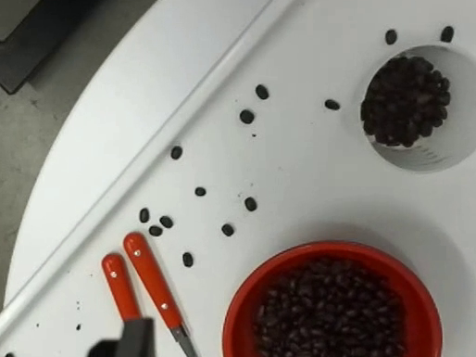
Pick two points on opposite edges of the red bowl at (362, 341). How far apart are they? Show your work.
True size ≈ 16.7 cm
Opposite edges: (223, 341), (441, 341)
Apparent size = 441 − 223 = 218 px
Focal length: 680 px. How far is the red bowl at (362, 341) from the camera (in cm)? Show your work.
Distance = focal length × true size ÷ apparent size = 680 × 16.7 ÷ 218 = 52.1 cm
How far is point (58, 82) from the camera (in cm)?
130.4
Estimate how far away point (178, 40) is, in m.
0.513
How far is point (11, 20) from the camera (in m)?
1.264
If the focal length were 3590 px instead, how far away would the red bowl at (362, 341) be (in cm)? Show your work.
Distance = focal length × true size ÷ apparent size = 3590 × 16.7 ÷ 218 = 275.0 cm
